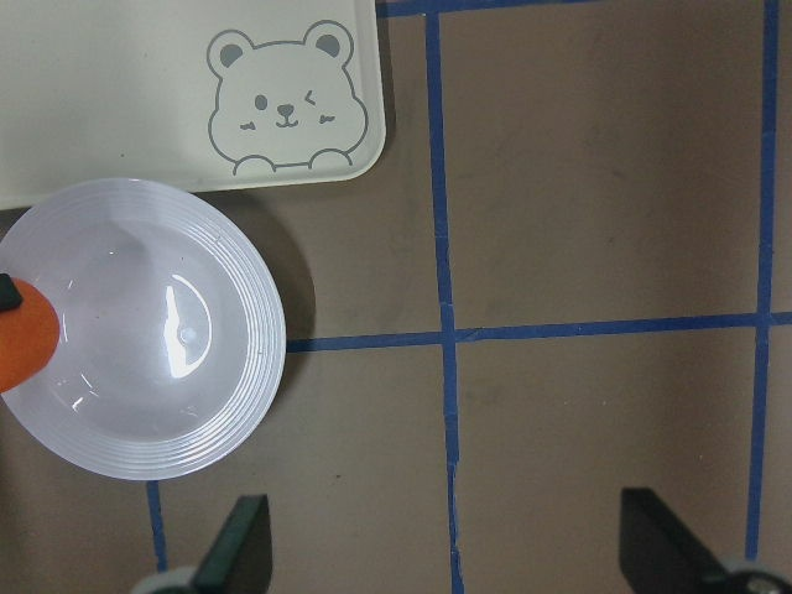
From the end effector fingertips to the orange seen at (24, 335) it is 31.7 centimetres.
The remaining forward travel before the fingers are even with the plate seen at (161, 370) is 28.4 centimetres.
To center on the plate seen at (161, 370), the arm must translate left.
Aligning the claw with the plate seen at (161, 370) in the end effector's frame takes 19.7 centimetres to the left and 3.1 centimetres down.
